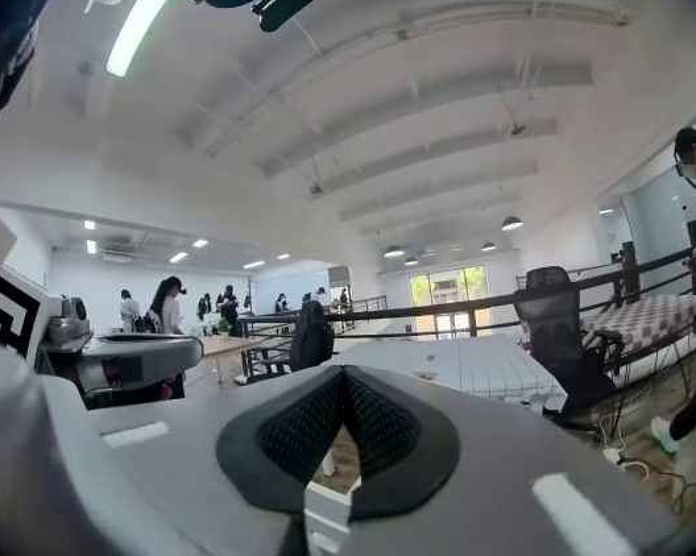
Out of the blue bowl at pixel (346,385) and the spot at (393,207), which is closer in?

not in this picture

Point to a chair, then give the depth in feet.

(311,337), 5 feet

